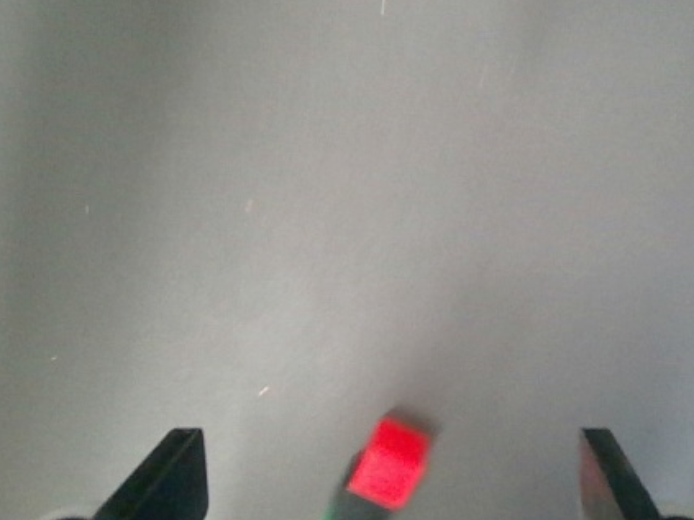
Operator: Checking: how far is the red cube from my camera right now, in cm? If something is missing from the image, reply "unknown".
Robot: 40.2 cm
